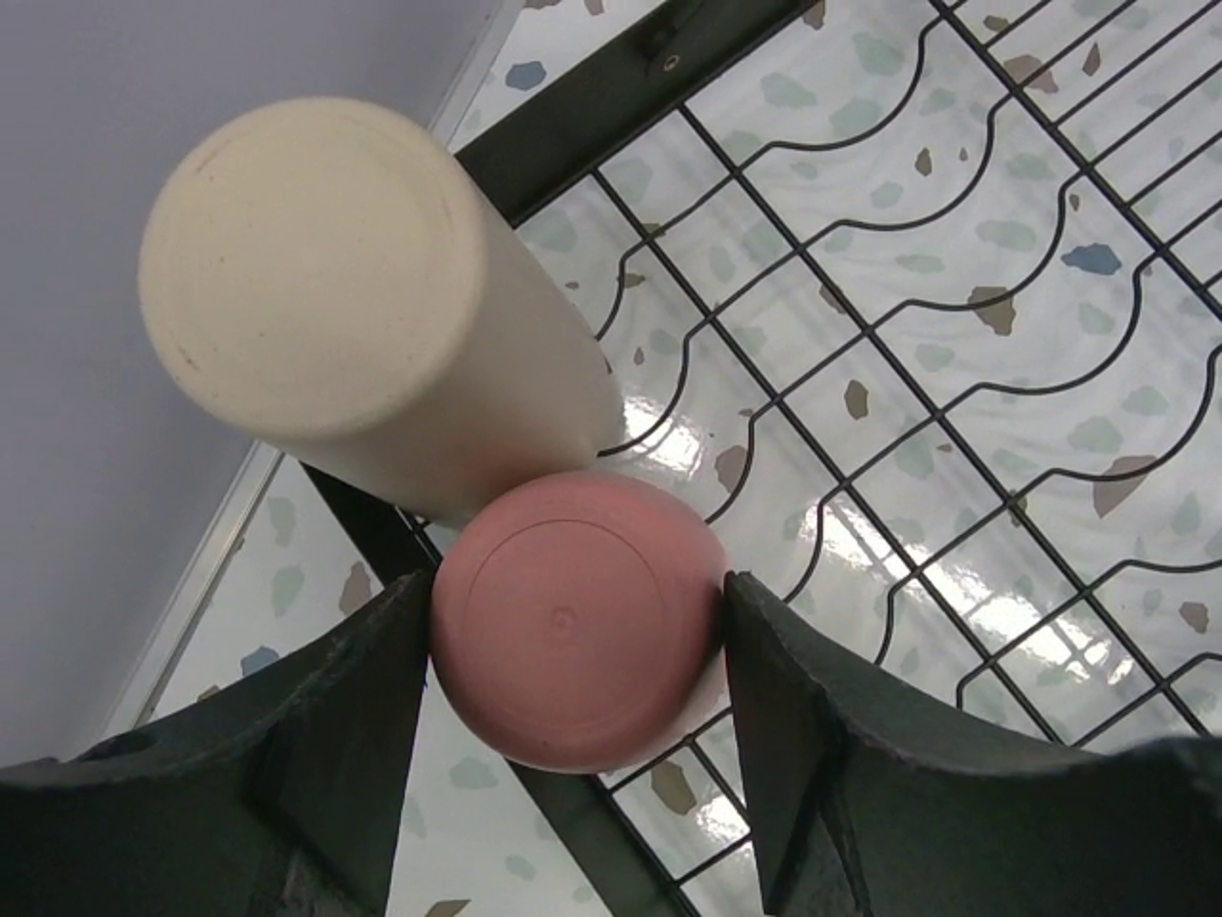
In a mirrored copy of this image, which would be further left, the red-pink cup at x=579, y=591 or the tan cup at x=340, y=300?
=> the red-pink cup
Which half, bottom or top, does the tan cup at x=340, y=300 occupy after the frame is given a three-quarter turn clockwise?
=> bottom
Which side of the photo, top or bottom, should a crop start from so that the red-pink cup at x=579, y=591 disappears before the tan cup at x=340, y=300?
=> bottom
